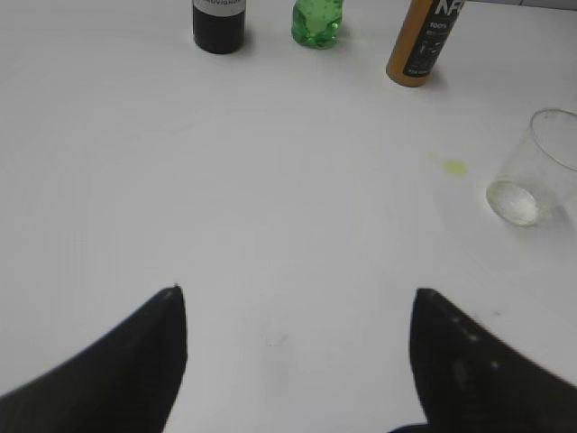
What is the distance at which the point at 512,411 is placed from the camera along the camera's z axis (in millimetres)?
68

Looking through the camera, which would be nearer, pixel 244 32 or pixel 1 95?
pixel 1 95

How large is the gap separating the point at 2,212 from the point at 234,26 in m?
0.290

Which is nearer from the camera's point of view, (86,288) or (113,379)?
(113,379)

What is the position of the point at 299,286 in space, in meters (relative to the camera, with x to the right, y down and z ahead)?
(0.007, 0.064, 0.343)

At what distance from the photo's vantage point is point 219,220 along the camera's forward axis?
0.372 metres

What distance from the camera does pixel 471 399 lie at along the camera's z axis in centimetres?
8.4

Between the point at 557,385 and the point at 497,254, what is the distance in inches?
12.94

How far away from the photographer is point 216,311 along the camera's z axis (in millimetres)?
325

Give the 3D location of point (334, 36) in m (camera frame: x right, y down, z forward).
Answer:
(0.052, -0.196, 0.522)

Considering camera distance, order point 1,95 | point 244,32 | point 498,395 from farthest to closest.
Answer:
1. point 244,32
2. point 1,95
3. point 498,395

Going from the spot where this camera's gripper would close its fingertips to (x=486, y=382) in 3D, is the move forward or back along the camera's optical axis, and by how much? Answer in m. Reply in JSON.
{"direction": "back", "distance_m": 0.043}

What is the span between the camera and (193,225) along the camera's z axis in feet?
1.205

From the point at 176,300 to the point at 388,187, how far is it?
1.067 ft

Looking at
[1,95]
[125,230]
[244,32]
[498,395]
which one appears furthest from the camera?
[244,32]

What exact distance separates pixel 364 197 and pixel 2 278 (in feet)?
0.965

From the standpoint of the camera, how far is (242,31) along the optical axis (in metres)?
0.502

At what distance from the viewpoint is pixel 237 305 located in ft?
1.082

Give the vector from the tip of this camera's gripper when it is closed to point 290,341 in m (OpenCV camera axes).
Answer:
(-0.002, 0.066, 0.197)

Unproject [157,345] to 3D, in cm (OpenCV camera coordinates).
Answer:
(-2.9, 3.1, 9.8)

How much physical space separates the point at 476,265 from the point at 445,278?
31mm

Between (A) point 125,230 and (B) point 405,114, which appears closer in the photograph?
(A) point 125,230

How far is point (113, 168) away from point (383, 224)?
0.244m

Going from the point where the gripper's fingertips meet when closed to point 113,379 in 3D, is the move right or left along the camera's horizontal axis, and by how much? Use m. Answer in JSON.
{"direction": "left", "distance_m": 0.033}

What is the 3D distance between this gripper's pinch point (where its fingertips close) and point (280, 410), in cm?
19.9

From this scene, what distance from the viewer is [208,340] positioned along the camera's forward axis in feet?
1.026

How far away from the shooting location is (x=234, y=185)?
1.299ft
